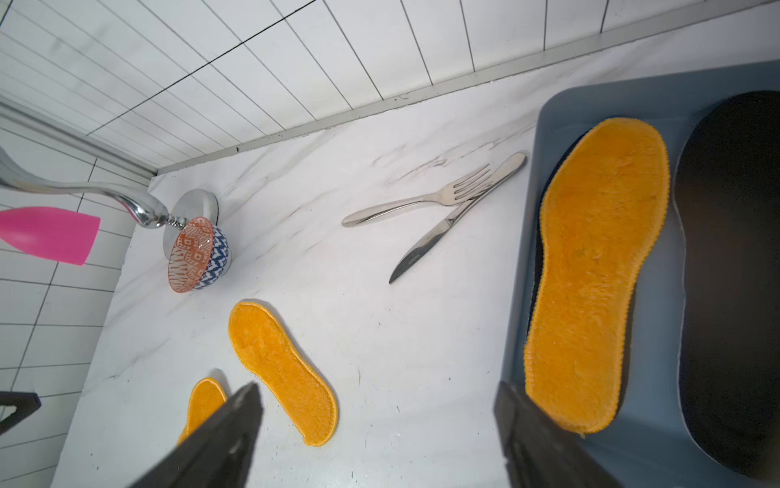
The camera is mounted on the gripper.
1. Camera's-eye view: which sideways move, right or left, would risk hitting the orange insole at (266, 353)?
Left
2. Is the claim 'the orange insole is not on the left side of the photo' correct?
No
